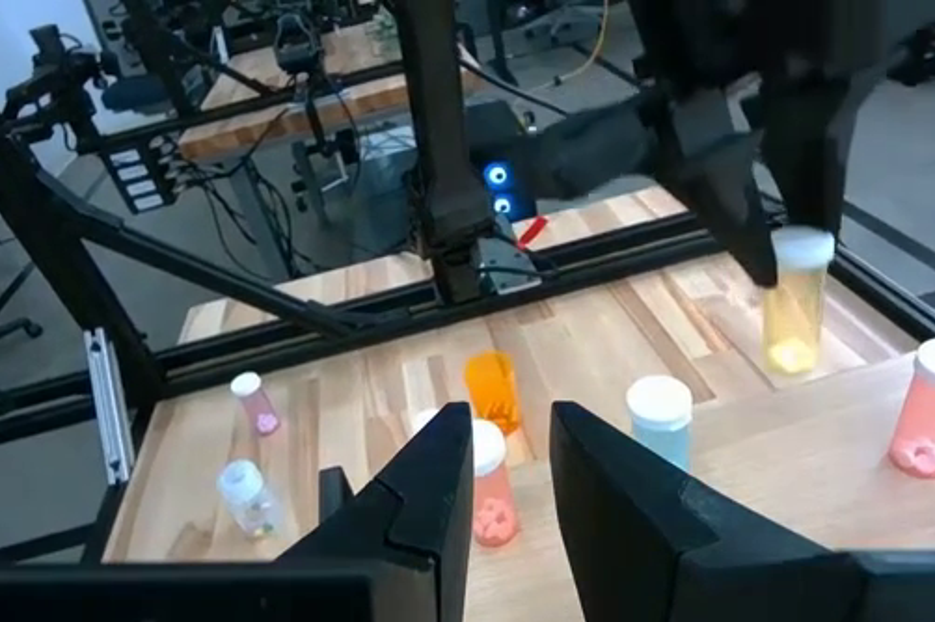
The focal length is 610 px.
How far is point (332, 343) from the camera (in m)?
0.667
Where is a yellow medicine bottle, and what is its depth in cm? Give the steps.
Position in the image: (790, 297)
Opposite edges: (783, 373), (805, 228)
Size in the image = sqrt((805 - 783)^2 + (373 - 228)^2) = 147 px
True size ≈ 6.6 cm
Depth = focal length * true size / size in the image = 610 * 6.6 / 147 = 27.4 cm
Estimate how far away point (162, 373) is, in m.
0.673
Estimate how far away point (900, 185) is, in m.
2.296
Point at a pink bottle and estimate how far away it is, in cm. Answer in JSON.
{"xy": [492, 488], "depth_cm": 25.8}
